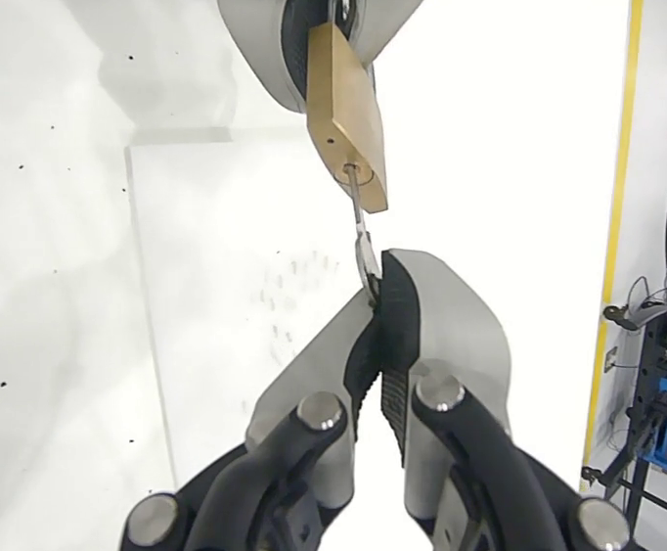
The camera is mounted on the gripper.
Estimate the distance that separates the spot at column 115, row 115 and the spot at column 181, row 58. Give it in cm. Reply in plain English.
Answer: Taking depth into account, the spot at column 115, row 115 and the spot at column 181, row 58 are 4.0 centimetres apart.
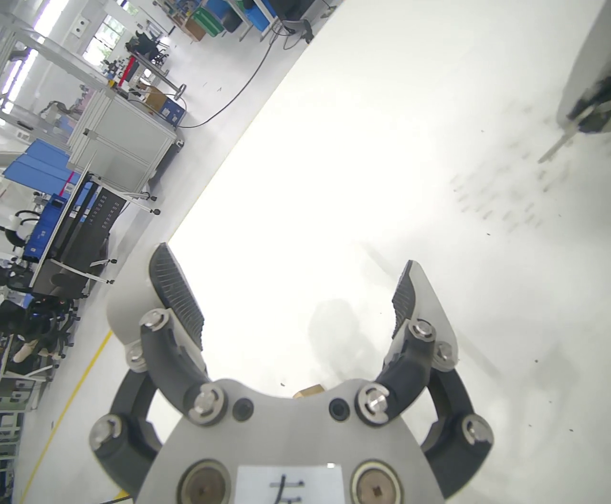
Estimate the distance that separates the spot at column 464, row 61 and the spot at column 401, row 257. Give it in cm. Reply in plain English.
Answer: Taking depth into account, the spot at column 464, row 61 and the spot at column 401, row 257 are 19.9 centimetres apart.
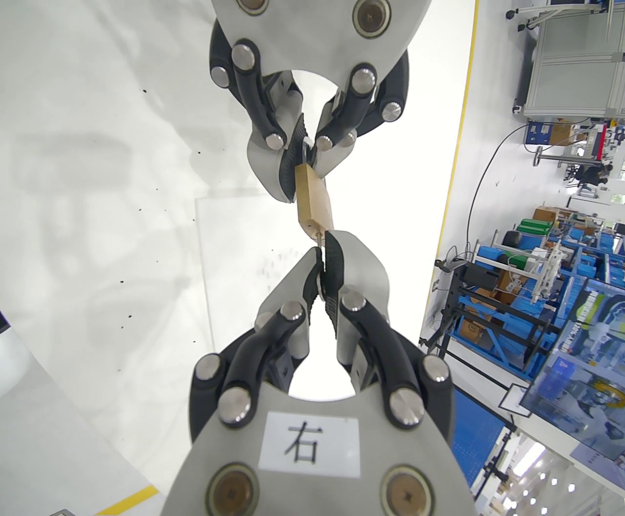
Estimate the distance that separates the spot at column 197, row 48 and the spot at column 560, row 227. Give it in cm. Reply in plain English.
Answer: Taking depth into account, the spot at column 197, row 48 and the spot at column 560, row 227 are 798.5 centimetres apart.
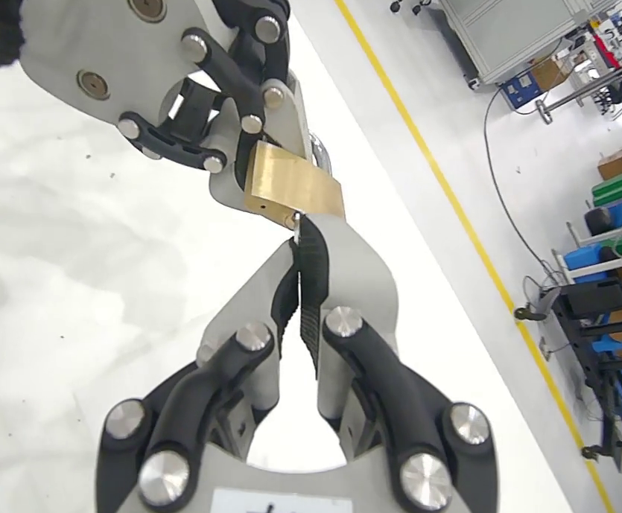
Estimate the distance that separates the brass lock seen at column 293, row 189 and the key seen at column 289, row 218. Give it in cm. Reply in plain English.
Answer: Taking depth into account, the brass lock seen at column 293, row 189 and the key seen at column 289, row 218 are 1.2 centimetres apart.
